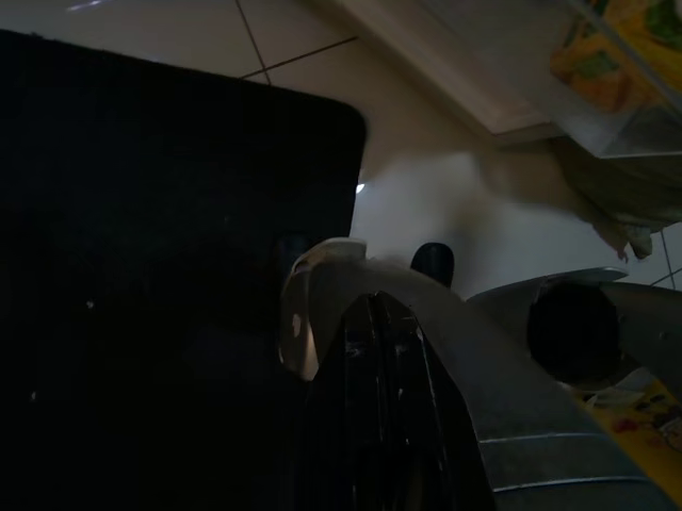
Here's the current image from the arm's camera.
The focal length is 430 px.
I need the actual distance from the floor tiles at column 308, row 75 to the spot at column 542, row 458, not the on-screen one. It's about 0.612 metres.
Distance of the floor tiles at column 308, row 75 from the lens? It's roughly 0.620 metres from the lens.
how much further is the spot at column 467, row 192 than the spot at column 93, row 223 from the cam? It's 0.149 metres deeper.
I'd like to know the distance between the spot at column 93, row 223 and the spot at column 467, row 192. Looks like 0.559 metres.
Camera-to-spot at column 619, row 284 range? The spot at column 619, row 284 sits about 0.347 metres away.
